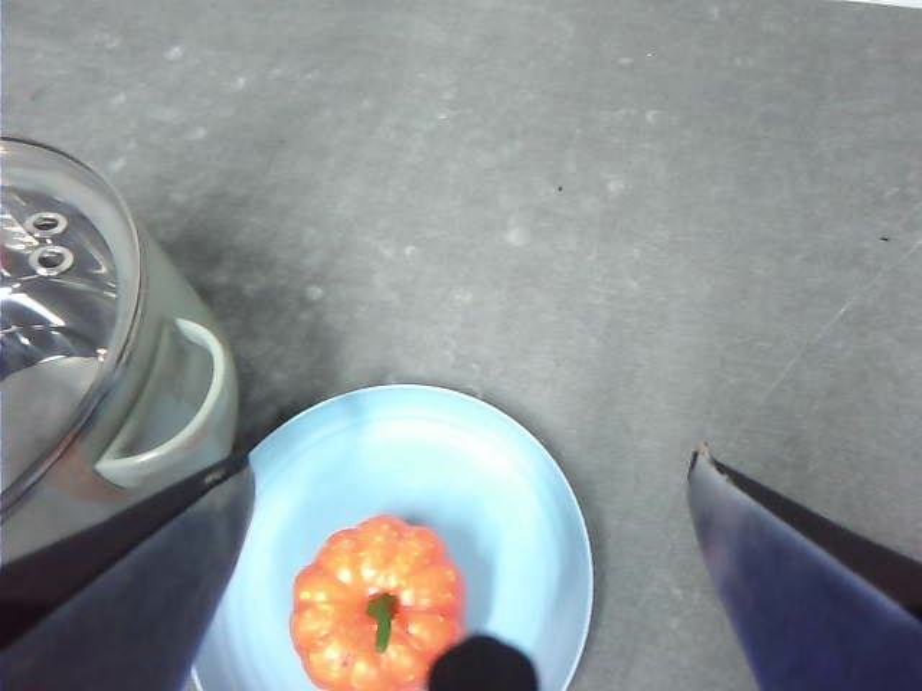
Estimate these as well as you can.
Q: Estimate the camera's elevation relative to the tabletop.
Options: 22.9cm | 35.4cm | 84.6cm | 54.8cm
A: 35.4cm
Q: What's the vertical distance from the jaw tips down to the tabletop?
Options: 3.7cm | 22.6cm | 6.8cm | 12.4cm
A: 22.6cm
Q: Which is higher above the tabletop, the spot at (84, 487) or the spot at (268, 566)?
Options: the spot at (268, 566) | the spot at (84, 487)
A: the spot at (84, 487)
